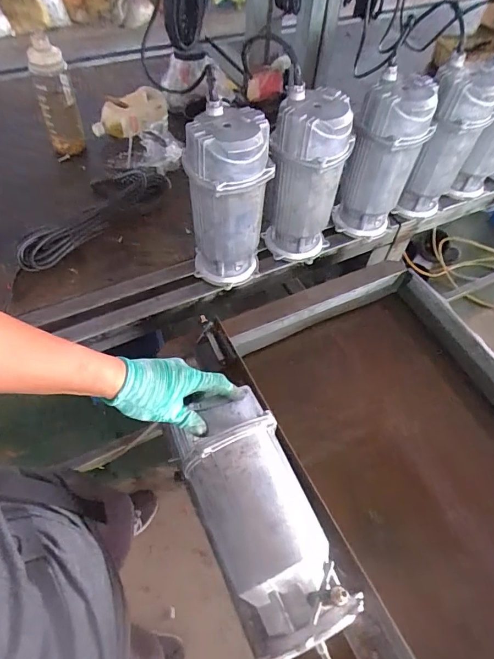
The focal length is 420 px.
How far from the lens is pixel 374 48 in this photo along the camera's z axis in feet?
3.202

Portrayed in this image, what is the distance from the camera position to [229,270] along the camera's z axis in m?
0.801

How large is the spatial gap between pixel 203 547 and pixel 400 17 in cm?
152.0

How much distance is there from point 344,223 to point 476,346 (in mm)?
370

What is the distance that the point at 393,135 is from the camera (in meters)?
0.728

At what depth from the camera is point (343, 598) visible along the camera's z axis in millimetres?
381

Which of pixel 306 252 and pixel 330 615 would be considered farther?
pixel 306 252

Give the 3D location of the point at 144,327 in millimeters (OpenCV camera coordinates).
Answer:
(-195, -4, 790)

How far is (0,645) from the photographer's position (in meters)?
0.274

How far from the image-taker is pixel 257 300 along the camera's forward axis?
2.936 feet

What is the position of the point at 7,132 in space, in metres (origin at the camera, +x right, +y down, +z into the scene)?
(-0.670, -0.550, 1.137)

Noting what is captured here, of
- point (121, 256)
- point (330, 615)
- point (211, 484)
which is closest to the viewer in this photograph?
point (330, 615)

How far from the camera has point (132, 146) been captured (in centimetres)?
107.5

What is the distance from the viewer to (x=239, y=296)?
0.835m

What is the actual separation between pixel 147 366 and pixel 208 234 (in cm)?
32.5

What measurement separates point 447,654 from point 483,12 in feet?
7.197

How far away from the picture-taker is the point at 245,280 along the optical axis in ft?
2.744

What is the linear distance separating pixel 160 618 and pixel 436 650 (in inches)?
33.09

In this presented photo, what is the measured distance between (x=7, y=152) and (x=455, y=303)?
1739 mm

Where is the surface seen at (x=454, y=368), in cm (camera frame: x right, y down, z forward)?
(47.1, 8.9, 95.3)

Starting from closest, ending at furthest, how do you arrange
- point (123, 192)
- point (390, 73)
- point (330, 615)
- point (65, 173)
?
1. point (330, 615)
2. point (390, 73)
3. point (123, 192)
4. point (65, 173)

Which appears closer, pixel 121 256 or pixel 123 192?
pixel 121 256
